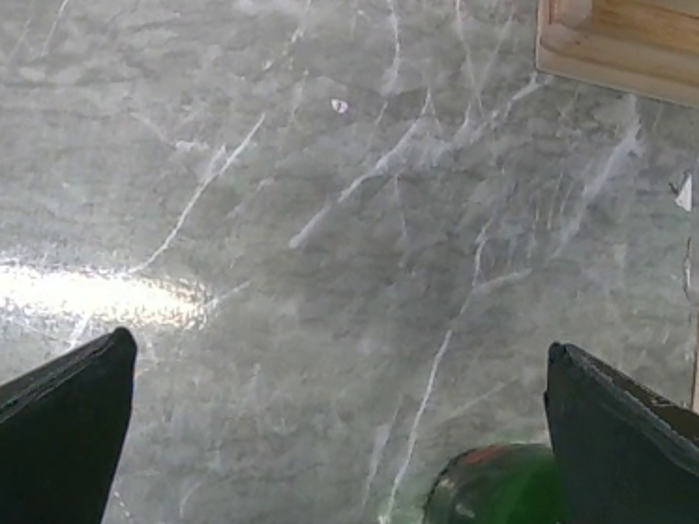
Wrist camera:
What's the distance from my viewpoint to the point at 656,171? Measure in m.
0.356 meters from the camera.
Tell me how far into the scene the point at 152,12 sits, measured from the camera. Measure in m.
The depth is 0.312 meters.
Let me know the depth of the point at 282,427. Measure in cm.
It's roughly 29.9 centimeters from the lens.
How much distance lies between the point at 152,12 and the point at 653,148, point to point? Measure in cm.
Just about 24.2 centimeters.
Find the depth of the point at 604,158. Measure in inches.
13.8 inches from the camera.
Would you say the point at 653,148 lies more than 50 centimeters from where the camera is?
Nope
